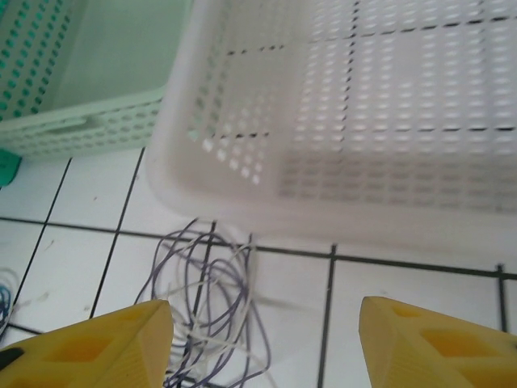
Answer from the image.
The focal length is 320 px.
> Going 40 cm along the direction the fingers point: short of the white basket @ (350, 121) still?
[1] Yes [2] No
2
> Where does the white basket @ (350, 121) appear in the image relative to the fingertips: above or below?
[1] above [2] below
1
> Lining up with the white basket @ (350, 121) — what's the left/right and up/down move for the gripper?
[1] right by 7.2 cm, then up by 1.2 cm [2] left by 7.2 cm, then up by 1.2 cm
1
